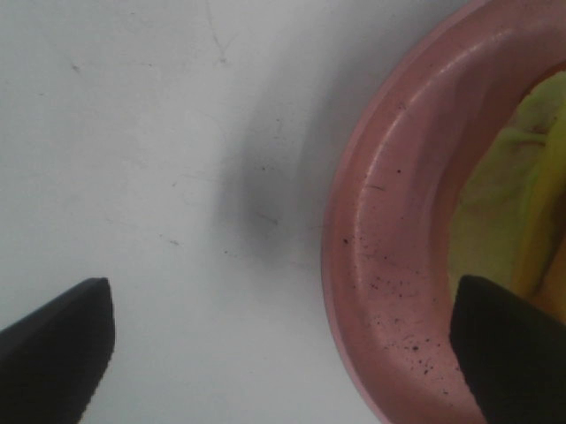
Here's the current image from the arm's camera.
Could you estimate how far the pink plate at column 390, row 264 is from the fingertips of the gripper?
roughly 85 mm
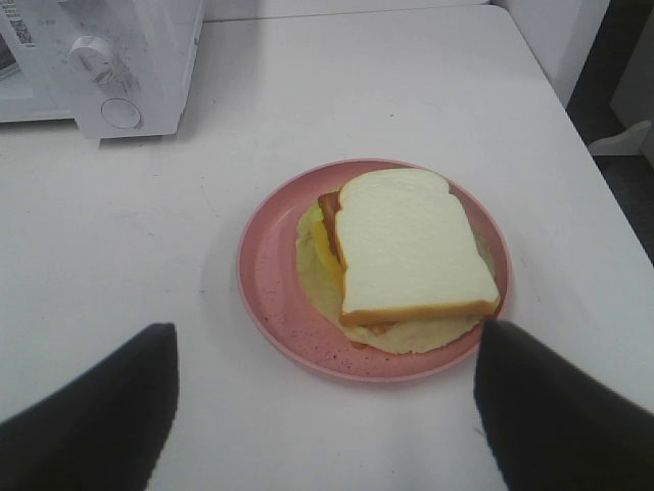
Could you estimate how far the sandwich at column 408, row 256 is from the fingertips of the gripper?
roughly 256 mm
